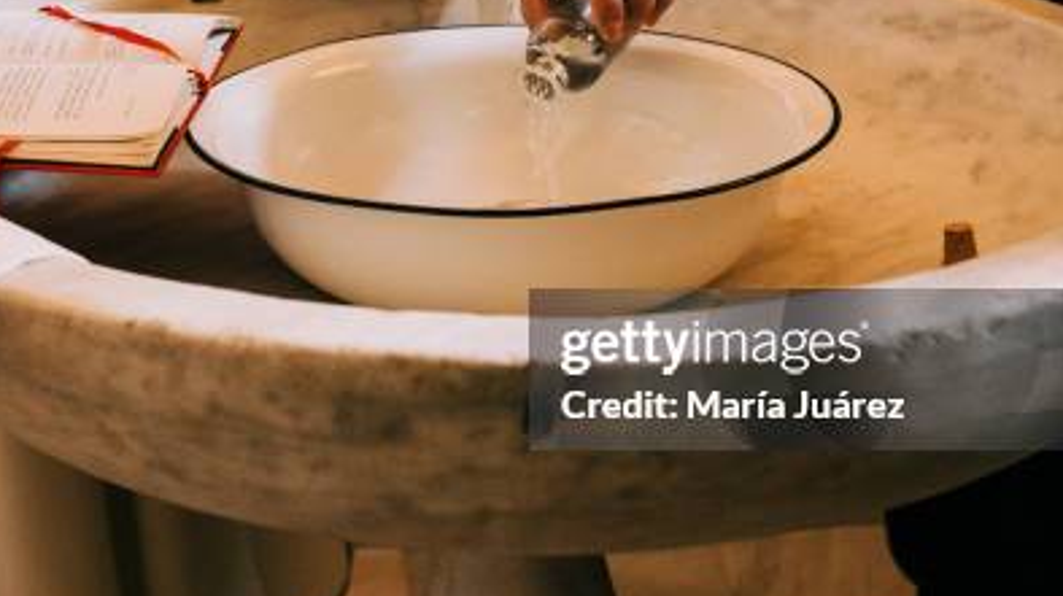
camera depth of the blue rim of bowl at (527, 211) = 1.58 m
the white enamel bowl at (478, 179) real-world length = 0.42 m
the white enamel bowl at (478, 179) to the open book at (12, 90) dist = 0.33 m
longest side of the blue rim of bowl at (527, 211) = 0.38 m
